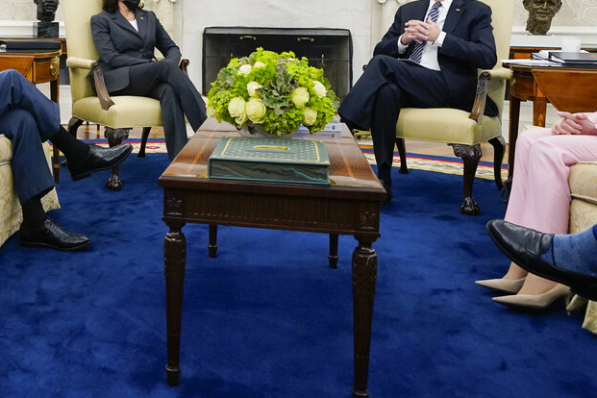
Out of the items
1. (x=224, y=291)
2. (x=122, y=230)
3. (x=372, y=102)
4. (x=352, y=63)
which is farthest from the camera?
(x=352, y=63)

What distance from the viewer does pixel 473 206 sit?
333 cm

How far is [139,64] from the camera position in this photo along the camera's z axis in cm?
385

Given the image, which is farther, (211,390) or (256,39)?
(256,39)

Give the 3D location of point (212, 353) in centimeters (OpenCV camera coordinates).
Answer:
(-23, 42, 184)

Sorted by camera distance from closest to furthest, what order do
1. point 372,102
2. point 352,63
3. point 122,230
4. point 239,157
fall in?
point 239,157
point 122,230
point 372,102
point 352,63

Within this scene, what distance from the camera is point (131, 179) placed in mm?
3889

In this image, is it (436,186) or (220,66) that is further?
(220,66)

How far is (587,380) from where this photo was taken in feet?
5.86

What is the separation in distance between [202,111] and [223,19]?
8.24 feet

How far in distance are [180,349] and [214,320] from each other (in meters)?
0.27

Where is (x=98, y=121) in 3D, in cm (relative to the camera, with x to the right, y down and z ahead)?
(-113, -44, 372)

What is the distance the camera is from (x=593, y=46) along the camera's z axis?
511 centimetres

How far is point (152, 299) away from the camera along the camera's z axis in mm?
2186

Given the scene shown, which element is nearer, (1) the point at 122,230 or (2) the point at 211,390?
(2) the point at 211,390

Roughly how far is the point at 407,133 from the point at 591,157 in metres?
1.34

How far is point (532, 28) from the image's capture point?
5.15 meters

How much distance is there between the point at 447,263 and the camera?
104 inches

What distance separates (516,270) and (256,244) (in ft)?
3.31

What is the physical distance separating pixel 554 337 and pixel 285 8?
178 inches

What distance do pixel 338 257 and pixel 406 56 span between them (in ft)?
5.22

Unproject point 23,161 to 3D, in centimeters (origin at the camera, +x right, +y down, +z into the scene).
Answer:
(-112, -15, 267)

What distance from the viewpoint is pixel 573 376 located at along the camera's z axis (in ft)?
5.92
